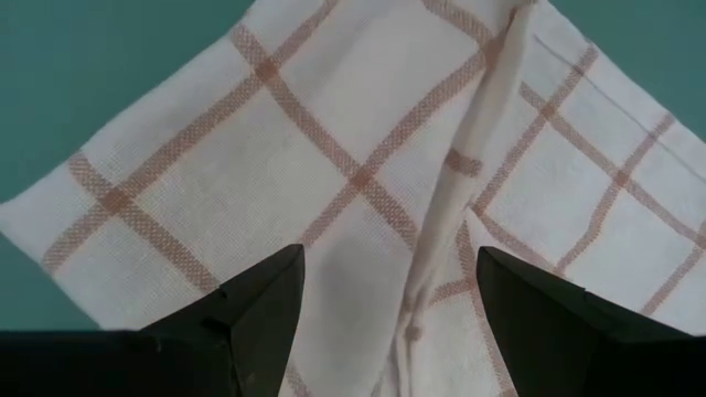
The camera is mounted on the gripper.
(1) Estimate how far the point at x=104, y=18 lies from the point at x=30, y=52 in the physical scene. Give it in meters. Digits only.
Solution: 0.030
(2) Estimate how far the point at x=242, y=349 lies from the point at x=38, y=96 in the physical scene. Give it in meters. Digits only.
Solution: 0.143
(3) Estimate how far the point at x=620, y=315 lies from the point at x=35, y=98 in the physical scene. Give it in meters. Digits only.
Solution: 0.197
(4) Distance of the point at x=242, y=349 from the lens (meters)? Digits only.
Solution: 0.062
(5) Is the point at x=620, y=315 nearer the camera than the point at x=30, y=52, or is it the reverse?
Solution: point at x=620, y=315
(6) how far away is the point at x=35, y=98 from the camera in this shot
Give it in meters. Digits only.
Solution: 0.136
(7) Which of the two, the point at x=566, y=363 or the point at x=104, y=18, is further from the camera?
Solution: point at x=104, y=18
